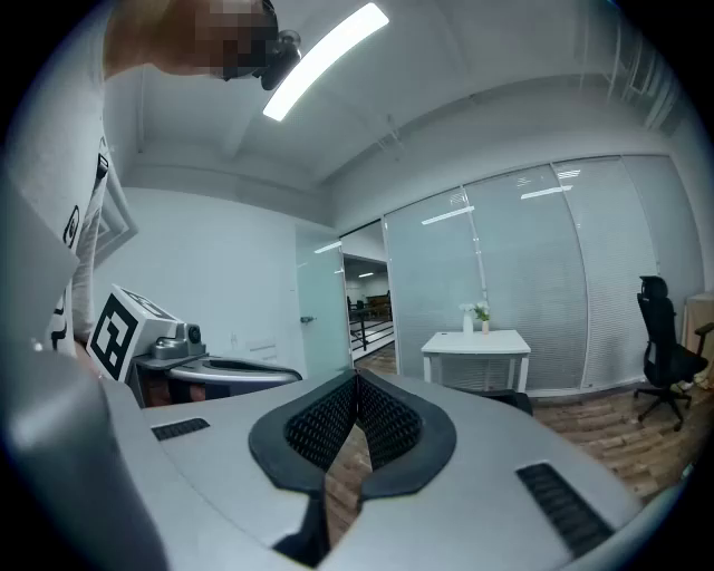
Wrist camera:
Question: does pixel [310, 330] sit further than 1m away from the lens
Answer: Yep.

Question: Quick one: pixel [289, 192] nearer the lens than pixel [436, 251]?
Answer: Nope.

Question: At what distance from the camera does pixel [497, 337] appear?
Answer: ~1.1m.

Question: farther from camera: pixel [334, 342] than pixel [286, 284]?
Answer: Yep.

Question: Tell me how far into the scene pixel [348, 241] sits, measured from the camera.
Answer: ~2.8m.

